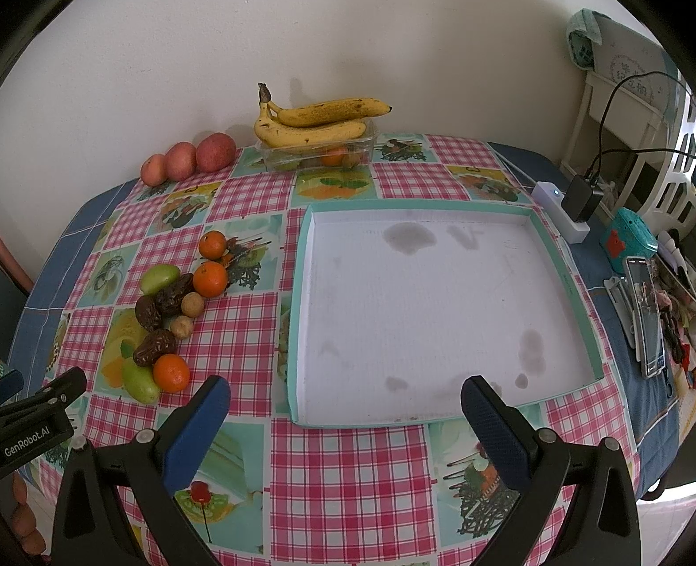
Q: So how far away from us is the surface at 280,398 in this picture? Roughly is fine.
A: ~21 cm
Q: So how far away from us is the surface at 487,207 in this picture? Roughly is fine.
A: ~30 cm
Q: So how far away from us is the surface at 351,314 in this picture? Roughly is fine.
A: ~25 cm
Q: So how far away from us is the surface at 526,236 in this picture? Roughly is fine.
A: ~30 cm
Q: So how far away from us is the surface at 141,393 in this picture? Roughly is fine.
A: ~18 cm
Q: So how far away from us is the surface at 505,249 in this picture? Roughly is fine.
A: ~29 cm
